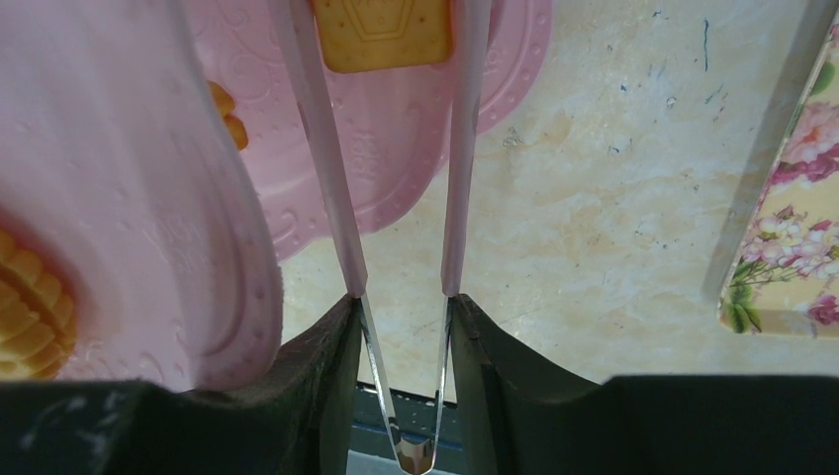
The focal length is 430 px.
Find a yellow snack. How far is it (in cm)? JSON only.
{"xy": [380, 34], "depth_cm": 12.2}
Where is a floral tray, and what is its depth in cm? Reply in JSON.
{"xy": [782, 289], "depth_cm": 27.0}
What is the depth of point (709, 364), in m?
0.323
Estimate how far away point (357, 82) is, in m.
0.135
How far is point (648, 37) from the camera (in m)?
0.204
